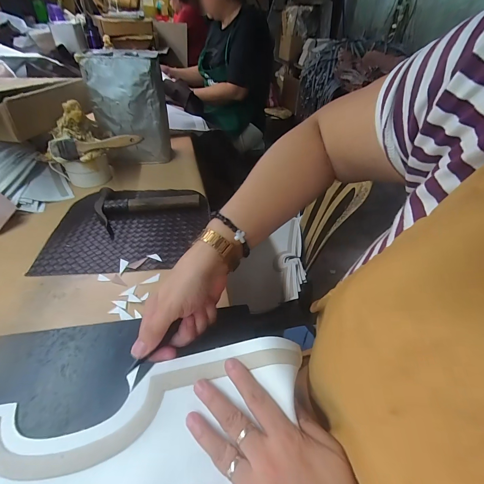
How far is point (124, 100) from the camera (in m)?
0.604
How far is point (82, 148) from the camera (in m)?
0.533
